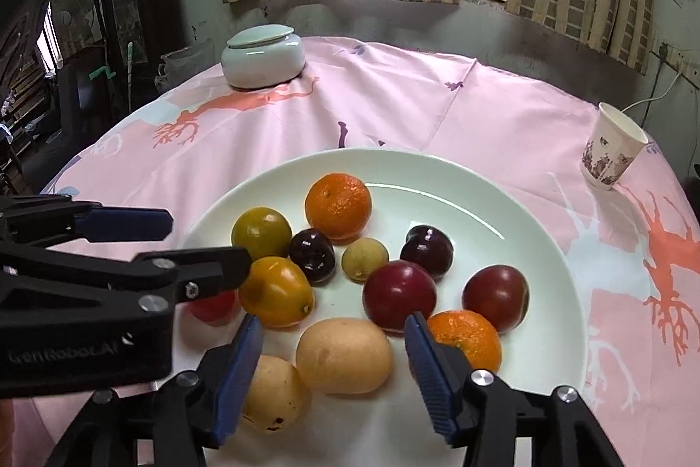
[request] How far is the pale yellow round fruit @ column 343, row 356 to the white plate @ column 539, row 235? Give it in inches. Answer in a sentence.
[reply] distance from the pale yellow round fruit @ column 343, row 356 to the white plate @ column 539, row 235 is roughly 6.0 inches
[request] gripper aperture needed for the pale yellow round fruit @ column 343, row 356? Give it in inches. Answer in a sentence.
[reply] The pale yellow round fruit @ column 343, row 356 has a width of 1.8 inches.
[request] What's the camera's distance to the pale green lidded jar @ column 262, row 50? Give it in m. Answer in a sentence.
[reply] Relative to the camera, the pale green lidded jar @ column 262, row 50 sits at a depth of 0.378 metres.
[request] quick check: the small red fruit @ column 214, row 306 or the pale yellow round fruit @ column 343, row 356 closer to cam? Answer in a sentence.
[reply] Comparing the small red fruit @ column 214, row 306 and the pale yellow round fruit @ column 343, row 356, the smaller distance from the camera belongs to the pale yellow round fruit.
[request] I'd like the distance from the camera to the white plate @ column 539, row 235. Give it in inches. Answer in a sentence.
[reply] Relative to the camera, the white plate @ column 539, row 235 sits at a depth of 6.9 inches.
